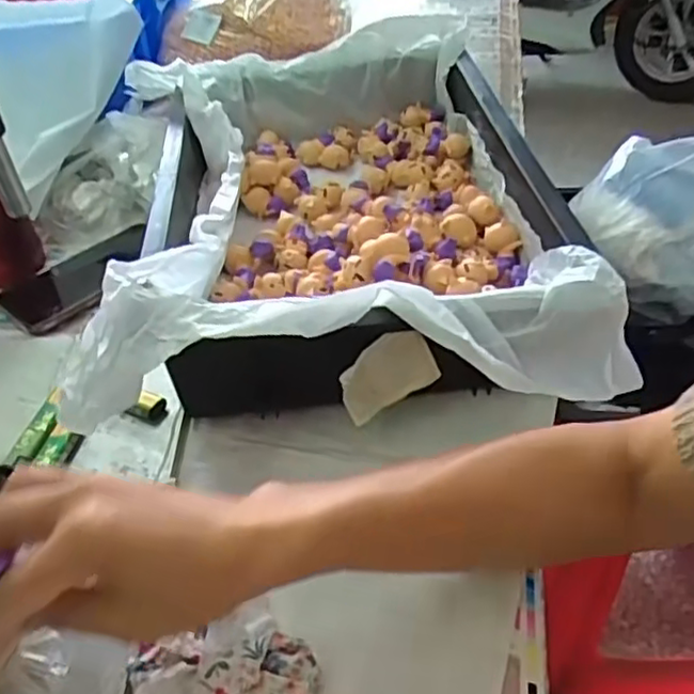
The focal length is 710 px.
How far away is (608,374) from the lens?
1.450 feet

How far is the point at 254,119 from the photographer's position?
2.541 feet

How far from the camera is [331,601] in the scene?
1.274 feet

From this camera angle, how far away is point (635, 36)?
7.267ft

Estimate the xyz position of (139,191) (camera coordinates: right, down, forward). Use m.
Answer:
(-0.216, -0.162, 0.726)

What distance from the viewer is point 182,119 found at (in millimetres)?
699

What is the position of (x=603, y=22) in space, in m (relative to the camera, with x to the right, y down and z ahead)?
(0.823, -1.041, 2.285)

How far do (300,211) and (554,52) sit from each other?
6.811 feet

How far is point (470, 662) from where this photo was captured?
0.370 meters

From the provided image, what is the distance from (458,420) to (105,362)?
23.8cm

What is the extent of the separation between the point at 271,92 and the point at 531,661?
0.616 meters

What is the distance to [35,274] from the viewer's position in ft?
2.247

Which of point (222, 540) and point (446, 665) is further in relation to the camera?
point (446, 665)

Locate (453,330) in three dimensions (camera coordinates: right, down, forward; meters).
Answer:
(0.063, -0.010, 0.423)

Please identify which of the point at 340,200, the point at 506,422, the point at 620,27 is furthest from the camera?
the point at 620,27

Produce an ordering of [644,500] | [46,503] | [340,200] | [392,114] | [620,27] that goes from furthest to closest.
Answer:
[620,27] → [392,114] → [340,200] → [644,500] → [46,503]

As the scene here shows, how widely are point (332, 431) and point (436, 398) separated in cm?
7.7

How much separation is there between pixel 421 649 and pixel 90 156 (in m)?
0.612

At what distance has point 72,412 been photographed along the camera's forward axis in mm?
412

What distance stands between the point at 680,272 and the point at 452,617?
532 millimetres

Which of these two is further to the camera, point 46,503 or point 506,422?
point 506,422

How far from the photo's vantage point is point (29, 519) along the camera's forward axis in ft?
1.014

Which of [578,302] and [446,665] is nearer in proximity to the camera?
[446,665]
